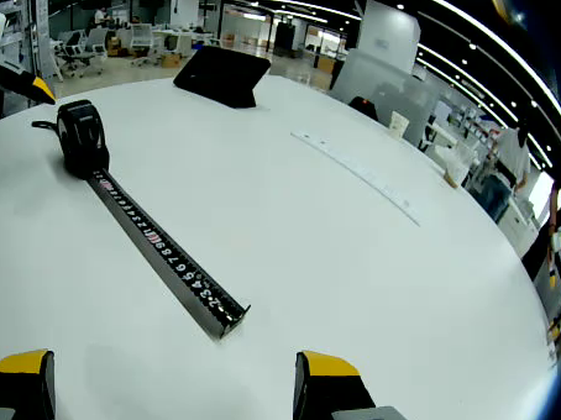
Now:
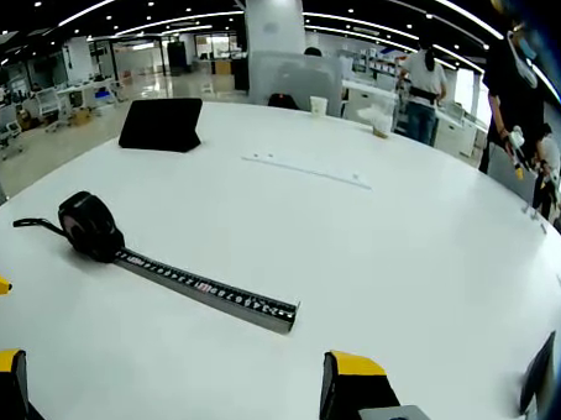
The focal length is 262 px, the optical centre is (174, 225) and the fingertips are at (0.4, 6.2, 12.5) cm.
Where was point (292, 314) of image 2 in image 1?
[233, 317]
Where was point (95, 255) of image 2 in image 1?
[75, 166]
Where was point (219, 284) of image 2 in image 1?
[170, 241]
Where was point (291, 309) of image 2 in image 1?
[236, 310]
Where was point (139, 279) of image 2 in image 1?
[99, 203]
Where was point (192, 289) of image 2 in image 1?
[140, 234]
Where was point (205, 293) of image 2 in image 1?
[150, 244]
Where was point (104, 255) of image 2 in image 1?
[80, 169]
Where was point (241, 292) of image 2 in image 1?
[189, 260]
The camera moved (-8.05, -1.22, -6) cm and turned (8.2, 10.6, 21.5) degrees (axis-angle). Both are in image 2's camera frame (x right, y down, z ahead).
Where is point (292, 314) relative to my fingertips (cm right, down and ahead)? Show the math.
In image 1: (233, 317)
Lens distortion: too large to triangulate
Depth ≈ 22.7 cm
Right of the camera ≈ 11.4 cm
Down from the camera ≈ 8.7 cm
Offset = (right, down, depth) - fingertips = (11.4, 8.7, 22.7) - (0.4, 6.2, 12.5) = (11.0, 2.5, 10.2) cm
Between the fingers? no
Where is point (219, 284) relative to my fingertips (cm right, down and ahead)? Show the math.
In image 1: (170, 241)
Lens distortion: small
With the camera's turn undone = (170, 241) rotated by (-8.2, -10.6, -21.5) degrees = (135, 289)
Disparity in x = 135 - 219 = -84 px
Pixels from centre = 135 - 174 = -39 px
Depth = (focal length · move right - pixels from centre · move ahead) / disparity = (262 · (-8.05) - (-39) · (-6)) / (-84) = (-2109.1 - 234) / (-84) = -2343.1 / (-84) = 27.9 cm
Right of the camera ≈ 4.9 cm
Down from the camera ≈ 6.5 cm
Offset = (right, down, depth) - fingertips = (4.9, 6.5, 27.9) - (0.4, 6.2, 12.5) = (4.5, 0.3, 15.4) cm
Between the fingers? no
